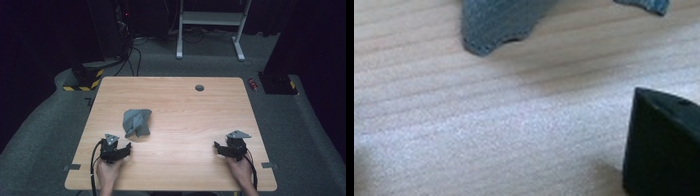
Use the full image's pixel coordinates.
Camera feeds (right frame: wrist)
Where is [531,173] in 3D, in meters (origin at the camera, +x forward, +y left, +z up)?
(0.105, 0.000, -0.018)

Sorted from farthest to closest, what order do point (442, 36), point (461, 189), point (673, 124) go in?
point (442, 36)
point (461, 189)
point (673, 124)

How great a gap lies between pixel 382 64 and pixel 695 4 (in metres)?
0.096

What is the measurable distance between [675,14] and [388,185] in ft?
0.320

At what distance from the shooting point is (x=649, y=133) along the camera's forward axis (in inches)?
3.40

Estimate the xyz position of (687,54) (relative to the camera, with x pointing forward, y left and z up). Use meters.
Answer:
(0.131, -0.044, 0.012)

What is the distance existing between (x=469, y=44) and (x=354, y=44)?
32mm

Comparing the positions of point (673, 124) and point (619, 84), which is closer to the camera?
point (673, 124)

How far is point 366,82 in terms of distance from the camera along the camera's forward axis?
109 millimetres

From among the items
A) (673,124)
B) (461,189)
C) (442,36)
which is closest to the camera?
(673,124)

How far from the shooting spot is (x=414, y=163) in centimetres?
10.1

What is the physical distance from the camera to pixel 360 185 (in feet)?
0.314

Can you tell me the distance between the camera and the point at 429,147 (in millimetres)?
104

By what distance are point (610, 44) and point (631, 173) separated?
0.140 feet

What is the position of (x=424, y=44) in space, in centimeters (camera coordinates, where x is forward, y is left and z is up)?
(11.8, 2.9, 1.5)

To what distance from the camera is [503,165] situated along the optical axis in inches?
4.13

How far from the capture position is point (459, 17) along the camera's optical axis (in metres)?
0.125

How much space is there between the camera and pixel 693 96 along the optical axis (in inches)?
4.91

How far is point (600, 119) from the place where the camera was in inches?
4.57

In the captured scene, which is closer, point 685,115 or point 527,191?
point 685,115

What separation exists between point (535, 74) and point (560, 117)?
1.4 cm

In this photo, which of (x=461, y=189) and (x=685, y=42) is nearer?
(x=461, y=189)

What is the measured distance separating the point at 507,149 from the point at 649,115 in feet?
0.118
